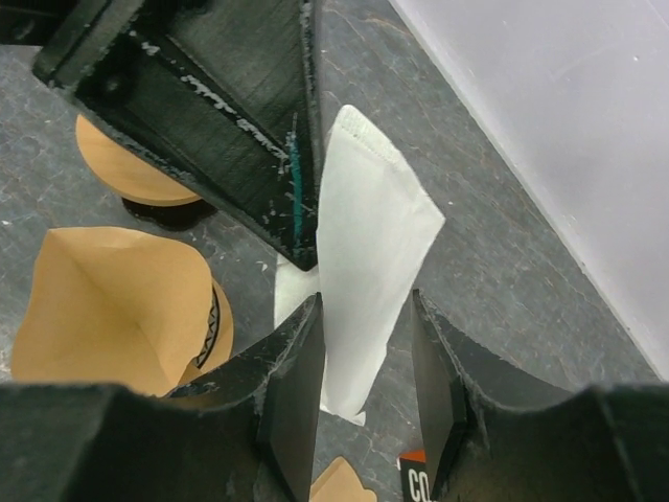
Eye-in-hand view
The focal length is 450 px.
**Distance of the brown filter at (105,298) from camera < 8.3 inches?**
No.

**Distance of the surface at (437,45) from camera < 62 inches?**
Yes.

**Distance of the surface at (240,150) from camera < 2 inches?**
No.

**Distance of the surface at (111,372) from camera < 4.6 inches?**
No.

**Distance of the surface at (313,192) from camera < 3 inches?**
No.

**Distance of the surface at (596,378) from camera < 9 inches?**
No.

